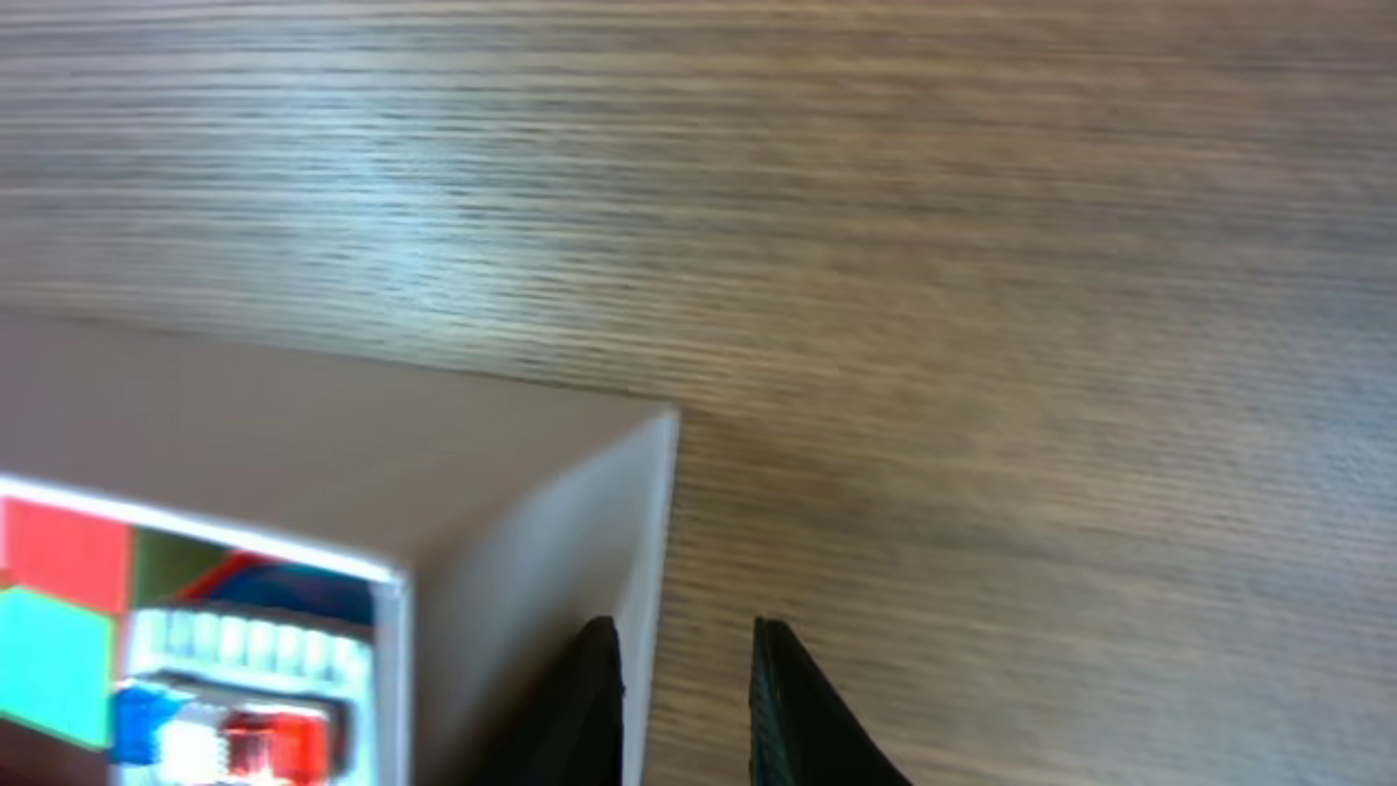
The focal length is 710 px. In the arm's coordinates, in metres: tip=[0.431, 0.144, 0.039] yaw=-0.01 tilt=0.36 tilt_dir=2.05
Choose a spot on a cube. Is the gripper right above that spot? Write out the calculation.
Cube: pixel (55, 636)
Going straight down, the gripper lands at: (735, 536)
Error right in the image ≈ -0.101 m
Error up in the image ≈ -0.006 m
Image right, in the arm's axes = (cos(yaw), sin(yaw)) = (cos(-0.01), sin(-0.01)) = (1.000, -0.010)
Image up, in the arm's axes = (-sin(yaw), cos(yaw)) = (0.010, 1.000)
Move = error right * image right + error up * image up = -0.101 * (1.000, -0.010) + (-0.006) * (0.010, 1.000) = (-0.101, -0.005) m
Goal = tip + move = (0.431, 0.144) + (-0.101, -0.005) = (0.330, 0.139) m
Distance to move = sqrt((-0.101)^2 + (-0.005)^2) = 0.101 m
Lined up (within 0.02 m)? 0.101 >= 0.02, so no
